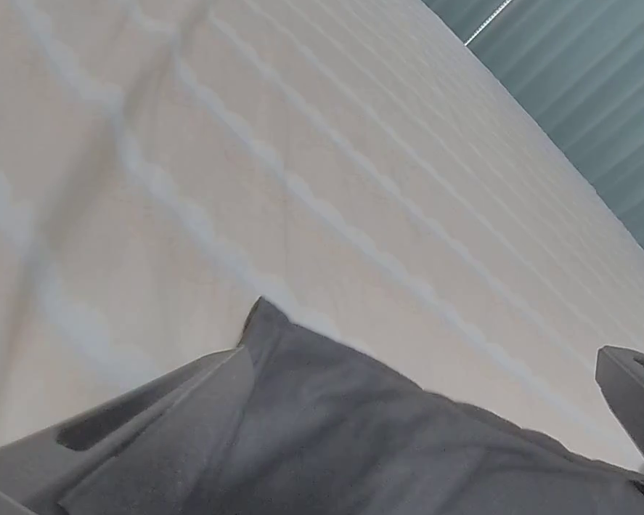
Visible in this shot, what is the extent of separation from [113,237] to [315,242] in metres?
0.112

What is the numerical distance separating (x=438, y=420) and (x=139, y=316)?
0.513ft

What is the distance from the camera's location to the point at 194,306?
0.571 ft

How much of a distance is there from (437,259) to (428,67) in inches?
16.94

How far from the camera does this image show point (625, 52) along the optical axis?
909 mm

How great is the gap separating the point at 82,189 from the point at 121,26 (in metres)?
0.133

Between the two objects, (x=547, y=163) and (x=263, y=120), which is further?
(x=547, y=163)

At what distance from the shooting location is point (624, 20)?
849mm

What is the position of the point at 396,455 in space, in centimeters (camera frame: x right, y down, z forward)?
(3.2, 9.9, 17.9)

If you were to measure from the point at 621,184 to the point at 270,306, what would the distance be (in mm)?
1601

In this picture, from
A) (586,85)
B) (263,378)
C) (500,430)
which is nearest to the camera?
(263,378)

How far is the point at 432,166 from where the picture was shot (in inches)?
14.75

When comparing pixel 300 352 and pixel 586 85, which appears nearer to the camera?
pixel 300 352

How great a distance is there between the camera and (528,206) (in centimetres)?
49.6

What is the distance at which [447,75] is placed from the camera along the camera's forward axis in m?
0.614

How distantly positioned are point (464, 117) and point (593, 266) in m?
0.345

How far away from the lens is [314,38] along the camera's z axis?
14.64 inches

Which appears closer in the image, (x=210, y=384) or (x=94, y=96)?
(x=210, y=384)

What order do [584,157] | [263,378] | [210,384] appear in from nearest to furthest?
[210,384], [263,378], [584,157]

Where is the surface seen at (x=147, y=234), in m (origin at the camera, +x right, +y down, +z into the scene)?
(-0.082, -0.008, 0.176)

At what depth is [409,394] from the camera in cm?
20.0

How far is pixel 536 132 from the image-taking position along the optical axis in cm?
86.5

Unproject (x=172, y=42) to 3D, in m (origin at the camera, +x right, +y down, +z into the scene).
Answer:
(-0.114, -0.145, 0.240)
